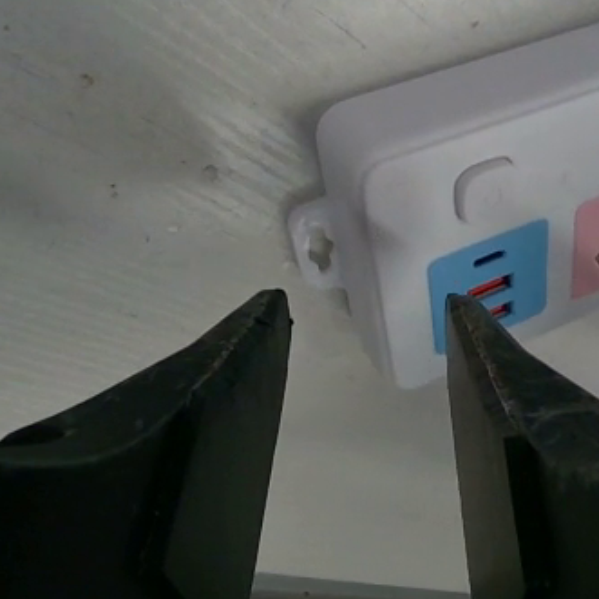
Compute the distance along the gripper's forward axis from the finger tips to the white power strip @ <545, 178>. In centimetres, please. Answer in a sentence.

Along the tool axis, the white power strip @ <545, 178> sits beyond the tool tip by 3.5 cm.

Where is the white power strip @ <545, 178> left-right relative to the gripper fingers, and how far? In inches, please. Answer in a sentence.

For the fingers to line up with the white power strip @ <545, 178>, the hand should shift 1.7 in right.

